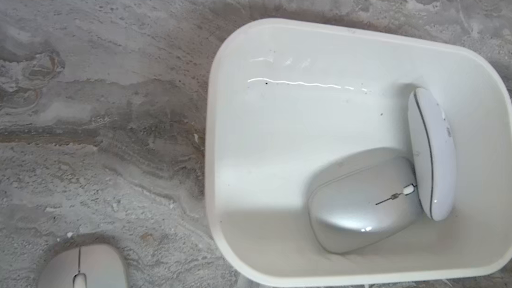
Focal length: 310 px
Check whether the camera can see a white thin mouse.
Answer:
Yes.
At which pixel can you see a silver rounded mouse, and how far away, in inches?
Answer:
(361, 200), 10 inches
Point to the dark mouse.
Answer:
No dark mouse in view.
